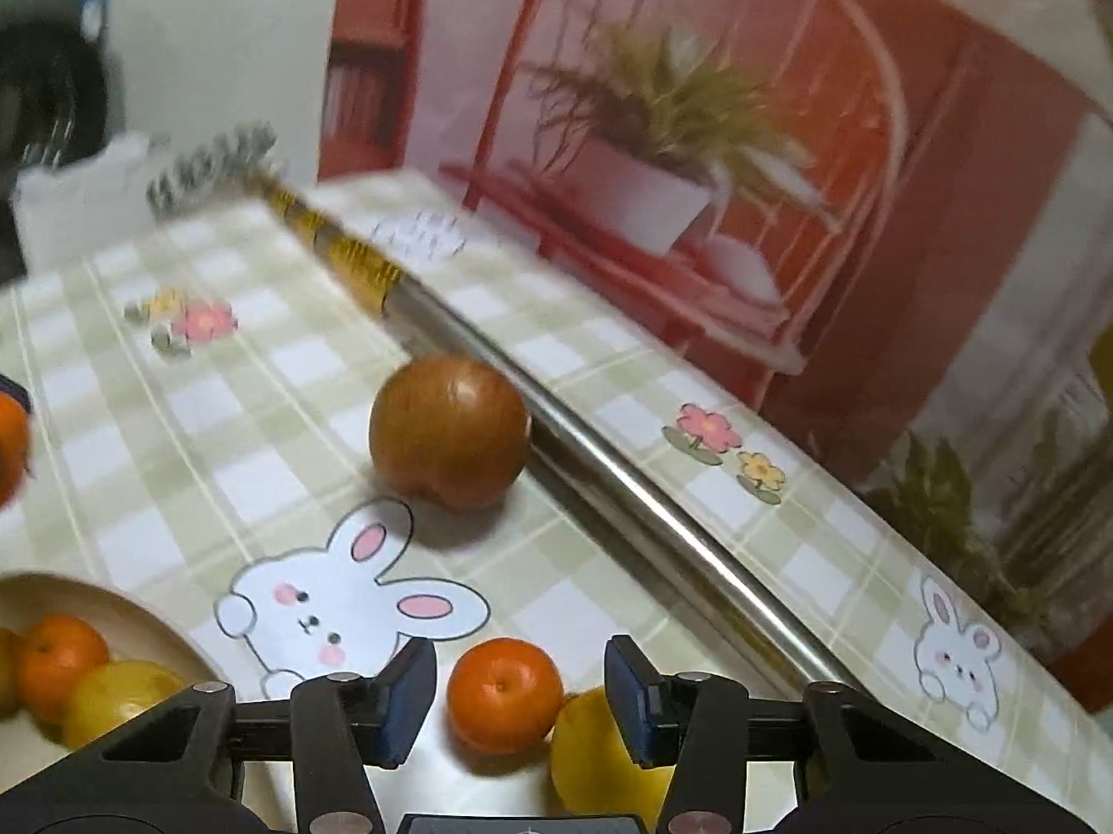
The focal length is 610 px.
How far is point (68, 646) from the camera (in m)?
0.151
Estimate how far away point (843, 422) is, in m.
0.510
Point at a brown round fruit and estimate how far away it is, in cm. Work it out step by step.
Position in the image: (448, 424)
Edge pixels: (373, 407), (527, 455)
Apparent size = sqrt((527 - 373)**2 + (455 - 407)**2) = 161 px
Actual size ~ 6.4 cm
Depth = focal length * actual size / apparent size = 610 * 6.4 / 161 = 24.2 cm
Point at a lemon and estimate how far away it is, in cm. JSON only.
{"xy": [117, 692], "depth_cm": 13.7}
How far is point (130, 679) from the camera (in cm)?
14.1
